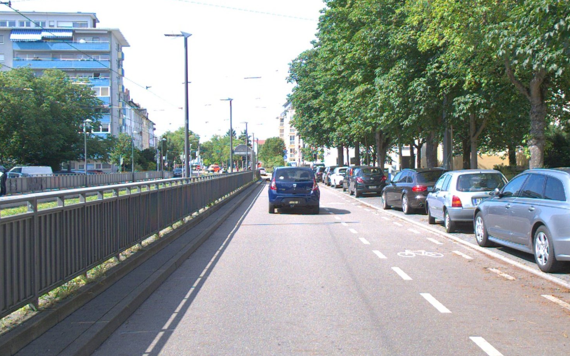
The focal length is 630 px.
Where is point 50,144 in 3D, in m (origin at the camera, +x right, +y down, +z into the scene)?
(-24.30, -3.28, 65.34)

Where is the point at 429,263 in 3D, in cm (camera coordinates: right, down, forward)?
(232, 131, 1011)

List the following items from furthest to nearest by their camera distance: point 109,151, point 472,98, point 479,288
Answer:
point 109,151
point 472,98
point 479,288

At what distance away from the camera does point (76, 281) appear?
6729 millimetres

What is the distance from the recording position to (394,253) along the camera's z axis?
1112cm

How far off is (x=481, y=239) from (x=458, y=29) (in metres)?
9.51

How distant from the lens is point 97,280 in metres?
6.95

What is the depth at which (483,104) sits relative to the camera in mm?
24310

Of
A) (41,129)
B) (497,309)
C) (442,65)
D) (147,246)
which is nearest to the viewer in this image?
(497,309)

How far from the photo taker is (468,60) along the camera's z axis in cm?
2244

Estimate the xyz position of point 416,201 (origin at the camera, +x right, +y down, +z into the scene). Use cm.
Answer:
(413, 69, 1960)

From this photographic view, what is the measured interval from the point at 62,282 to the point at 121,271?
1.63 meters

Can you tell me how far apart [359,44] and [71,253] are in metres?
23.7

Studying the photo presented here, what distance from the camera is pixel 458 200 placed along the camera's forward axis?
47.1 ft

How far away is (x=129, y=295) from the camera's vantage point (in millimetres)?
6916

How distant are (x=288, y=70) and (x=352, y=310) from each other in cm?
5674

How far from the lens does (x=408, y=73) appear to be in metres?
25.1

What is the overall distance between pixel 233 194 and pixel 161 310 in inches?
884

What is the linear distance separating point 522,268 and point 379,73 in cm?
2020

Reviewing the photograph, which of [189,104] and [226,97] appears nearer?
[189,104]

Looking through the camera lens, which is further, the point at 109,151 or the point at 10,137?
the point at 109,151

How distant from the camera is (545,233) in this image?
9.22 meters

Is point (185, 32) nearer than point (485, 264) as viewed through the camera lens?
No
